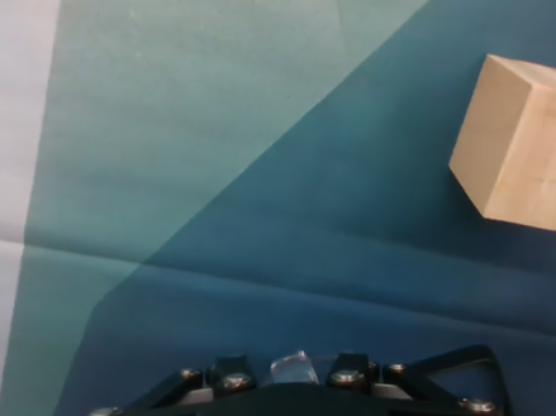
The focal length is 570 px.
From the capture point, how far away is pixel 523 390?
357 mm

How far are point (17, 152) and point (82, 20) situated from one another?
7.7cm

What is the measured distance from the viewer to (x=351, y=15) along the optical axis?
0.26 meters

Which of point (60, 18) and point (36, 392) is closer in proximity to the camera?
point (60, 18)

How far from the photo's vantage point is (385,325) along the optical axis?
13.31 inches

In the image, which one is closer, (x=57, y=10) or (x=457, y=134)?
(x=57, y=10)

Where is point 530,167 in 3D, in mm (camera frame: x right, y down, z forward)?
(102, -16, 229)

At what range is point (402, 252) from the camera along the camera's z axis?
0.32 metres

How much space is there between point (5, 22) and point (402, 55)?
183 millimetres

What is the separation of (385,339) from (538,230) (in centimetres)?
10.8

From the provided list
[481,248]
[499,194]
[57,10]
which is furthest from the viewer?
[481,248]

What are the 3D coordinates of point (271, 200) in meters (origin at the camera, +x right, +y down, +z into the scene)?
(-0.003, -0.004, 0.304)

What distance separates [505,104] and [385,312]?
0.481ft

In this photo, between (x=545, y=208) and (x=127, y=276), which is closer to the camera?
(x=545, y=208)

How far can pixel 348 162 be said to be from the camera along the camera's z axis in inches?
11.57

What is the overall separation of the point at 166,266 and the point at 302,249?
7.6cm

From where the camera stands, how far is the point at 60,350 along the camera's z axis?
0.35 metres

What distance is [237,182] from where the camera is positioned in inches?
11.82

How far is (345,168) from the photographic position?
295 millimetres

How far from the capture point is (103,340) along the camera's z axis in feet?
1.13

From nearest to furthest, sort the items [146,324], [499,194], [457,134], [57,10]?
[499,194] < [57,10] < [457,134] < [146,324]

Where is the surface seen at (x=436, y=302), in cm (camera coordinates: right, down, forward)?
(9.2, 5.5, 33.0)

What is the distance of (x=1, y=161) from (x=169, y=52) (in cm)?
10.5
